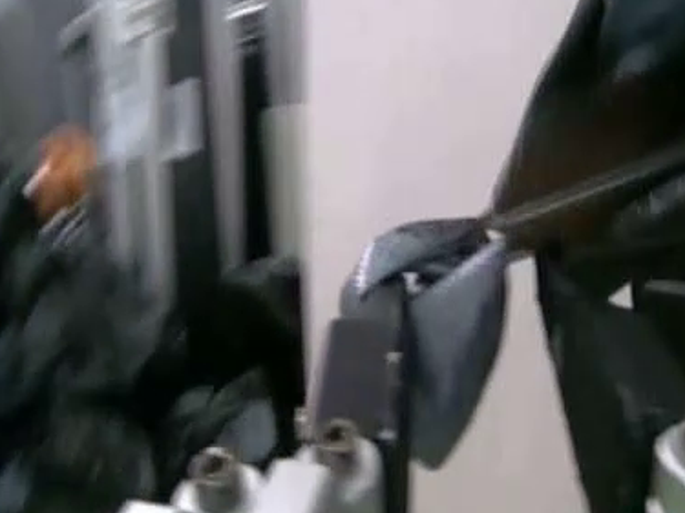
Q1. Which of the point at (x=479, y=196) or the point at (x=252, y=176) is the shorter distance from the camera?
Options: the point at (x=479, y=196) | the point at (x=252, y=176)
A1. the point at (x=479, y=196)

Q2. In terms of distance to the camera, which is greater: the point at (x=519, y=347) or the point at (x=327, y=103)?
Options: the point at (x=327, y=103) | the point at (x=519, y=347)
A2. the point at (x=327, y=103)

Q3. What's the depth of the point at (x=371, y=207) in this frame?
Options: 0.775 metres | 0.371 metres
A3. 0.775 metres

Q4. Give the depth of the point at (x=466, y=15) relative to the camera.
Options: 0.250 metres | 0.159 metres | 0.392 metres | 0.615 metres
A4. 0.615 metres

